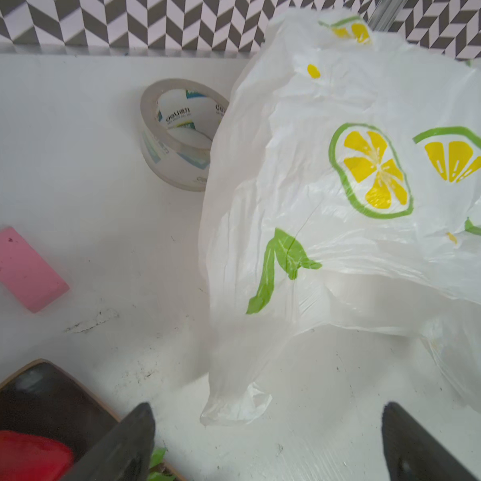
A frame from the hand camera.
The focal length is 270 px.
Gripper yanks the grey tape roll sideways, camera view: which way does it go, left or right?
right
Which side of the grey tape roll, right or left in the camera view, faces away from the small pink block at (5, 253)?
right
To make the grey tape roll as far from the camera as the small pink block at (5, 253), which way would the grey tape roll need to move, toward the camera or away from the camera?
toward the camera
